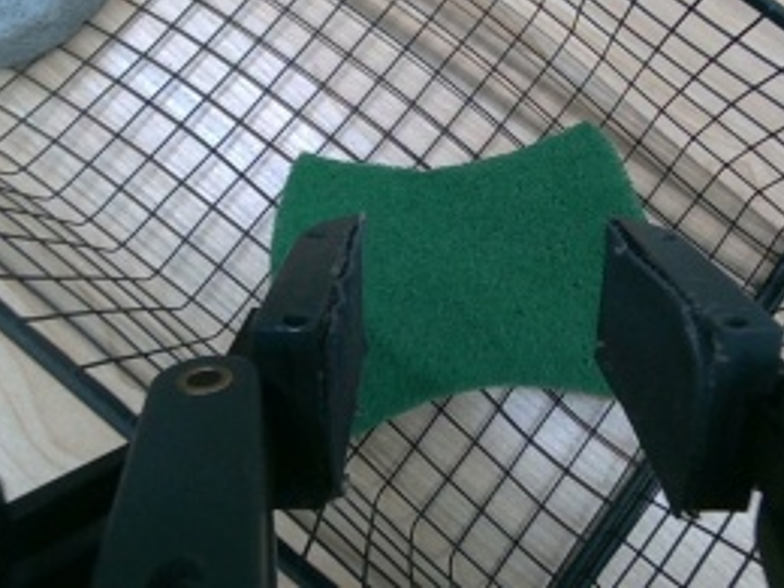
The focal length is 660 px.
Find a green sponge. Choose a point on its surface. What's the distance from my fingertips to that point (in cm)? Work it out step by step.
Where the fingertips would meet: at (479, 264), depth: about 11.2 cm
Green sponge: at (483, 239), depth: about 19.4 cm
Ahead = object depth - fingertip depth = 19.4 - 11.2 = 8.2 cm
Right of the fingertips: about 0.8 cm
Down from the fingertips: about -0.2 cm
Total distance = sqrt(ahead^2 + right^2 + down^2) = sqrt(8.2^2 + 0.8^2 + (-0.2)^2) = 8.2 cm
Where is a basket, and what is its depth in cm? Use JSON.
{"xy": [399, 13], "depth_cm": 21.4}
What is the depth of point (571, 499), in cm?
18.4
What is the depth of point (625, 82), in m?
0.212
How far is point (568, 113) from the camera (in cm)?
20.9
